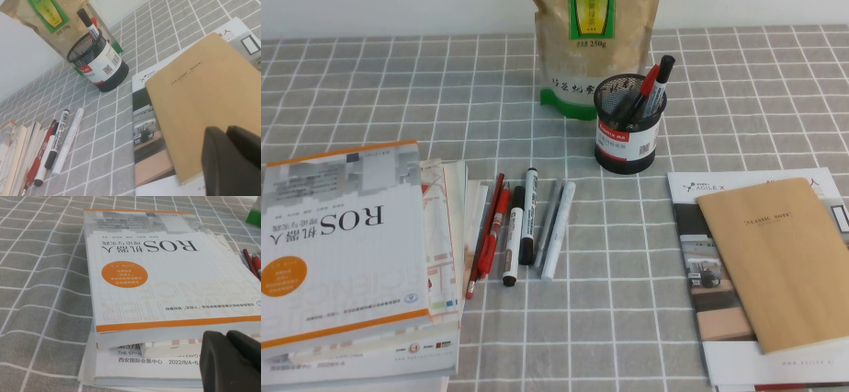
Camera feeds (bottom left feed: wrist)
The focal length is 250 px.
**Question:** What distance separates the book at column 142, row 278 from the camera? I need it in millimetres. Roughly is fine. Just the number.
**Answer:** 275

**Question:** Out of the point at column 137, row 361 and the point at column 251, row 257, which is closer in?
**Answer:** point at column 137, row 361

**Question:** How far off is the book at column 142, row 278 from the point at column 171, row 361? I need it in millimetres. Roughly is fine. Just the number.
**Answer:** 94

